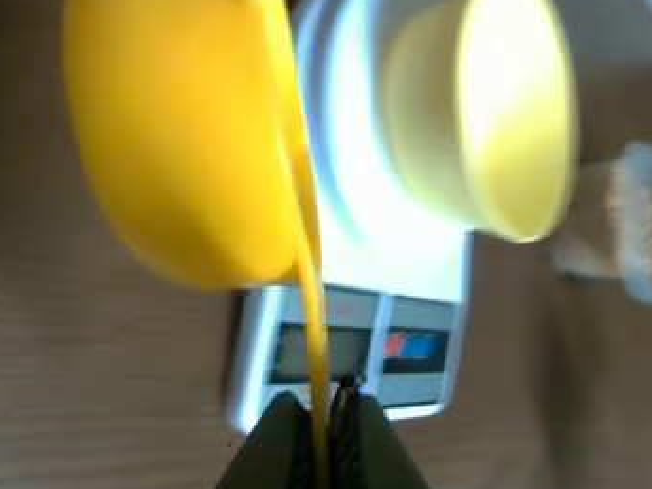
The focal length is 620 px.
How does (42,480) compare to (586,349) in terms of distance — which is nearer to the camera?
(42,480)

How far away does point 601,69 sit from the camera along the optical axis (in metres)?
0.64

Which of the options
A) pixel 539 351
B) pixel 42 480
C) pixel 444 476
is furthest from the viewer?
pixel 539 351

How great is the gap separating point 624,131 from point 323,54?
0.57 metres

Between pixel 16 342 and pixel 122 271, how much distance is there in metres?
0.04

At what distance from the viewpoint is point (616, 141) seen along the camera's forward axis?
26.53 inches

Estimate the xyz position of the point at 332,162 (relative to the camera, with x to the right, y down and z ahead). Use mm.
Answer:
(3, -34, 249)

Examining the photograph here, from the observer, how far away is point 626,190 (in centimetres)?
44.7

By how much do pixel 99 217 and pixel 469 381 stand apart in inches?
10.89

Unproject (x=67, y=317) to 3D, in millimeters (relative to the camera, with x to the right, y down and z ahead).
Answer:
(-83, 23, 198)

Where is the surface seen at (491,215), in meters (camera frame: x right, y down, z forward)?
(0.066, -0.012, 0.243)

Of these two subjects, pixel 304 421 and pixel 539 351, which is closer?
pixel 304 421

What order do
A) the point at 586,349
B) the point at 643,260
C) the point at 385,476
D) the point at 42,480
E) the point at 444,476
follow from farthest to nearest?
the point at 586,349, the point at 643,260, the point at 444,476, the point at 42,480, the point at 385,476

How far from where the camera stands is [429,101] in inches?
9.25

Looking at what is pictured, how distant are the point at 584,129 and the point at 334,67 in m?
0.43

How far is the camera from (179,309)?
230 mm

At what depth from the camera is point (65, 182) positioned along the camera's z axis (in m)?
0.20

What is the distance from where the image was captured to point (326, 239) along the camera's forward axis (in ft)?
0.84

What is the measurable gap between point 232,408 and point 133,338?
0.05 m

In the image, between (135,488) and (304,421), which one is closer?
(304,421)

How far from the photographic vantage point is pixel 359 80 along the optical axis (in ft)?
0.83

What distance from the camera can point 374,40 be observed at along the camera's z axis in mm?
257

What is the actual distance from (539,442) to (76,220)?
414 mm
